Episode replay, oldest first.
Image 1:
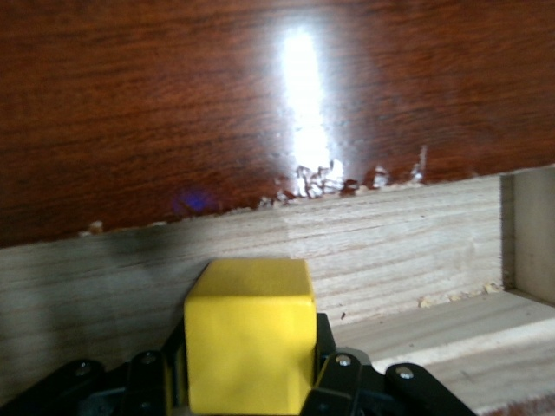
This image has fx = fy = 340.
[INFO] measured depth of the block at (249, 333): 12.7 centimeters.
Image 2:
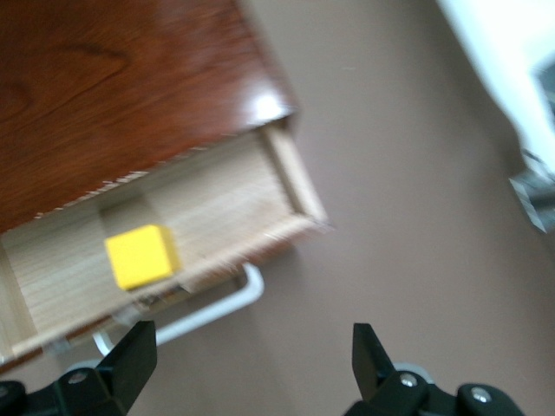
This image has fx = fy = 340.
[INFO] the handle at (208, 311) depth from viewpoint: 32.7 centimeters.
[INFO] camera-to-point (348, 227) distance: 48.9 centimeters.
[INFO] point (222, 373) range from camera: 45.5 centimeters.
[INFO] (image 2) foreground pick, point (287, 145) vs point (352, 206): Point (287, 145).
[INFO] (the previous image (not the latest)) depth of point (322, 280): 18.9 centimeters.
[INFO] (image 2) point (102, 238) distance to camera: 35.4 centimeters.
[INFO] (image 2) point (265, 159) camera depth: 36.8 centimeters.
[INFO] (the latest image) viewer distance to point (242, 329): 46.4 centimeters.
